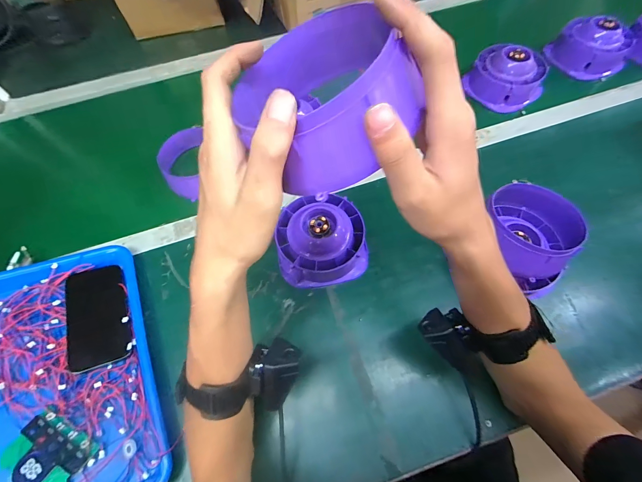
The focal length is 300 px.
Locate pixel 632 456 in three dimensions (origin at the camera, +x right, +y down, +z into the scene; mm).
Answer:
(245, 170, 234)

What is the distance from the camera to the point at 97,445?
350 mm

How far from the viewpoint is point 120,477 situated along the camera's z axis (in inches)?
13.37

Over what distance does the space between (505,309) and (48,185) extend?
1.017 m

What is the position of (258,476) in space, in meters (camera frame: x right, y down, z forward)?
(-0.072, 0.272, 0.344)

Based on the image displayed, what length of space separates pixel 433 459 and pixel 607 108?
2.055ft

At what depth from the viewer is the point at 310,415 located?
38.3 cm

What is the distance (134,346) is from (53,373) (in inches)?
3.71

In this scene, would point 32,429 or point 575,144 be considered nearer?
point 32,429

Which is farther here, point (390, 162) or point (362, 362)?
point (362, 362)

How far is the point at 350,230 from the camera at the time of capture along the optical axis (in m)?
0.428

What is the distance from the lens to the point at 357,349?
41.7 cm

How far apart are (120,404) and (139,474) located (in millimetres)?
82

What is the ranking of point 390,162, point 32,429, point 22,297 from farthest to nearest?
point 22,297 → point 32,429 → point 390,162

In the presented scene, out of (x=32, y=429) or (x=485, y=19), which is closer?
(x=32, y=429)

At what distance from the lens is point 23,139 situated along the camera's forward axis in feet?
2.332

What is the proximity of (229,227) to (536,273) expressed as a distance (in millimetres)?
374

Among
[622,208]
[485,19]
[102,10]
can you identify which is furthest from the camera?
[485,19]

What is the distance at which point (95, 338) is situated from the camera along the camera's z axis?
405 mm

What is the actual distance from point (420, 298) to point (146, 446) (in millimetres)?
398

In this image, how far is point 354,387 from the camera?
1.302 feet

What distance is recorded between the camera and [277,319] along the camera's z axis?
0.425 m

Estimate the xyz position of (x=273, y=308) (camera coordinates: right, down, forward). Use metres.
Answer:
(-0.069, 0.099, 0.435)
